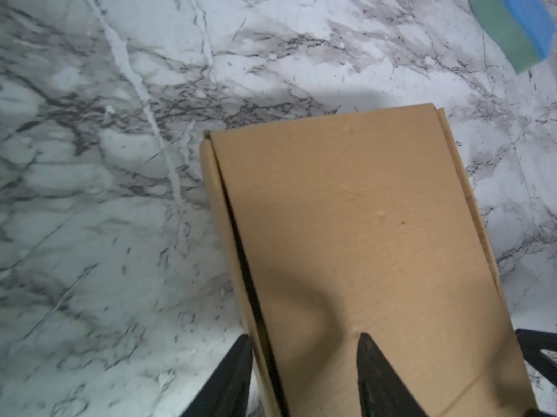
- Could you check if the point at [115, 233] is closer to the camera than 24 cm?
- Yep
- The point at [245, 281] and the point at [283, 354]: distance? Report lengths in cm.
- Close to 3.1 cm.
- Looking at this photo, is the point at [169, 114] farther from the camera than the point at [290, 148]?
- Yep
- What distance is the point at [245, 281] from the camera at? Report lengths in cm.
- 9.6 cm.
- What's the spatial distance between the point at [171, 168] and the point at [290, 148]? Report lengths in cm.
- That's roughly 7.6 cm.
